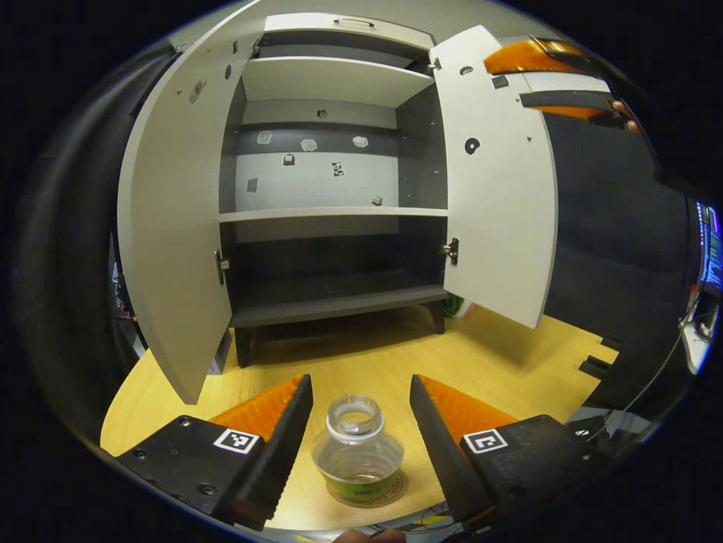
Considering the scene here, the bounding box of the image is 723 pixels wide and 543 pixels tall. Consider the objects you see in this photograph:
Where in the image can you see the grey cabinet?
(334, 215)

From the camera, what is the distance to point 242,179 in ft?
1.813

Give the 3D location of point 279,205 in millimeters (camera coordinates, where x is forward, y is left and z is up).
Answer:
(607, 224, 204)

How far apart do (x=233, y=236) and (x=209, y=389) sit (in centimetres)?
39.2

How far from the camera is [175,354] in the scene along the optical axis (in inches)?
6.16

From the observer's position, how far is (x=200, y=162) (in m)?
0.228

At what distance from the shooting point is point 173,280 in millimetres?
179

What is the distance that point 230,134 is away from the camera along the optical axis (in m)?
0.400

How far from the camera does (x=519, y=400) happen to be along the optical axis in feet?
0.945

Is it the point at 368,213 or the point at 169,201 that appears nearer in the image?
the point at 169,201

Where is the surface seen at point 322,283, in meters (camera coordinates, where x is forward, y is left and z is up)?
(0.585, 0.095, -0.033)

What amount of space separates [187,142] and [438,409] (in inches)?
13.29

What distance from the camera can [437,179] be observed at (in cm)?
51.3

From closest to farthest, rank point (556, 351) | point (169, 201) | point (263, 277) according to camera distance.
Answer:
point (169, 201)
point (556, 351)
point (263, 277)

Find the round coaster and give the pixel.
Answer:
[389,497]

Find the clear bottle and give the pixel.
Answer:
(358, 452)

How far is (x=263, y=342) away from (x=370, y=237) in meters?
0.439

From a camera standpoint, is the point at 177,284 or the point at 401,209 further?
the point at 401,209

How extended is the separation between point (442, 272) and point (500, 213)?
0.217 metres

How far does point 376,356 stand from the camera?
1.517ft
